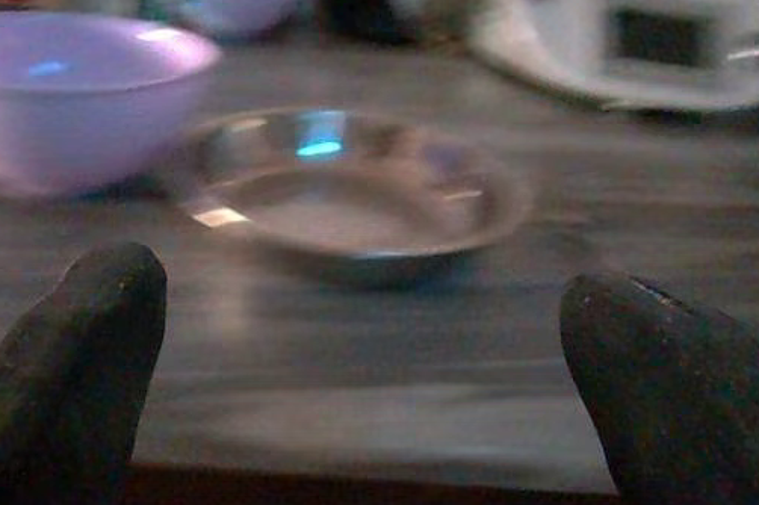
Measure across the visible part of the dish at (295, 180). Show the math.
Physical size ≈ 14.6 cm
Opposite edges: (185, 149), (499, 239)
Size in the image = sqrt((499 - 185)^2 + (239 - 149)^2) = 327 px
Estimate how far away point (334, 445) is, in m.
0.182
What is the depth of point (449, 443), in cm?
18.6
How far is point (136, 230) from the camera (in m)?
0.269
